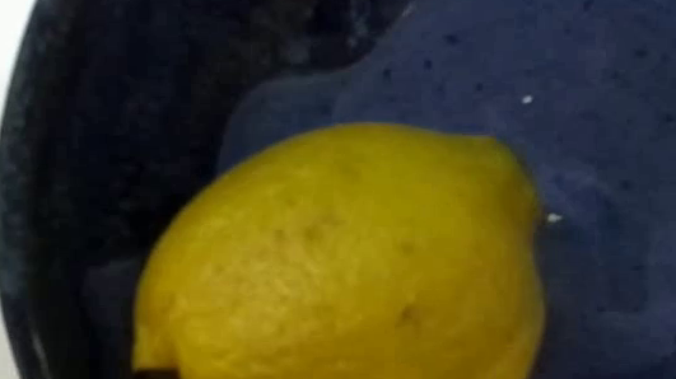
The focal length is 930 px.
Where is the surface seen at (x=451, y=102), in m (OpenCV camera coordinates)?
(0.023, -0.017, 0.196)

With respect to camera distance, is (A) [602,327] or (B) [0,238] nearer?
(B) [0,238]

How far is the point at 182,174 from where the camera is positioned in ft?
0.623

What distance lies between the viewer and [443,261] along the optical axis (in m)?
0.148

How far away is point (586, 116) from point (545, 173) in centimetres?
1.3

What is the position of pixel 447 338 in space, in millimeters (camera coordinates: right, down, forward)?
(17, 24, 149)

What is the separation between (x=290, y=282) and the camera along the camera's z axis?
0.145 metres

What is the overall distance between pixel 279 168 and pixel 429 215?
2.6 cm

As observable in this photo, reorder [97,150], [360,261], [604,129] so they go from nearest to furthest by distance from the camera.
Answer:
[360,261] < [97,150] < [604,129]

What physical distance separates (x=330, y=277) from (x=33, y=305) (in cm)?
5.1

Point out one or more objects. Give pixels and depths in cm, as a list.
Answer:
- lemon [341,323]: 14.4 cm
- bowl [642,92]: 19.1 cm

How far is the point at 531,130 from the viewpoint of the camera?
194 millimetres

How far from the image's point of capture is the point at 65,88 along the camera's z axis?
15.8cm

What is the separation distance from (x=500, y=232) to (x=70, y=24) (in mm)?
78

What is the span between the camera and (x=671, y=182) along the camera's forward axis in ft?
0.621

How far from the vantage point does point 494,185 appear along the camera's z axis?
0.162 metres

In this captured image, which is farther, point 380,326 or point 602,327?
point 602,327

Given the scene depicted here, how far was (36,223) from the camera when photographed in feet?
0.511
